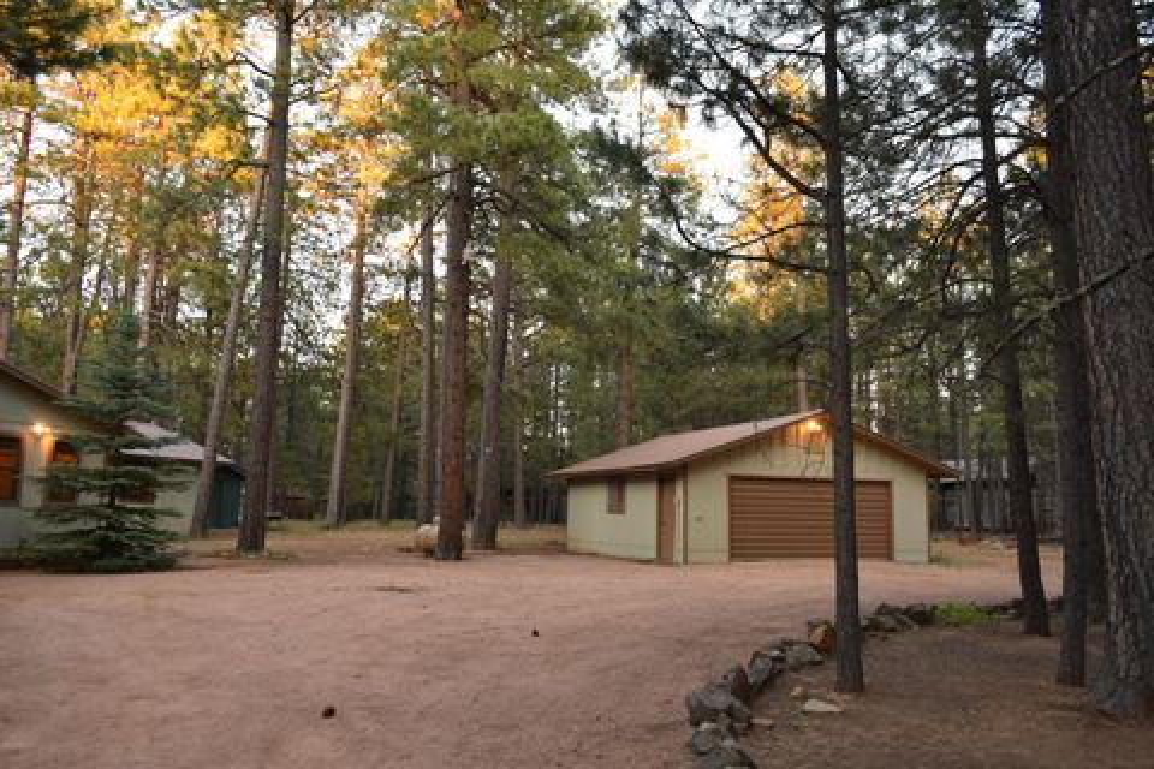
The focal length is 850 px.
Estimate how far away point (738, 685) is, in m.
5.65
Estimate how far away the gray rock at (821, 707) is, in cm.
564.1
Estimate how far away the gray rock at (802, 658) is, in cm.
698.8
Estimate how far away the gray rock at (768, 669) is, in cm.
627.0
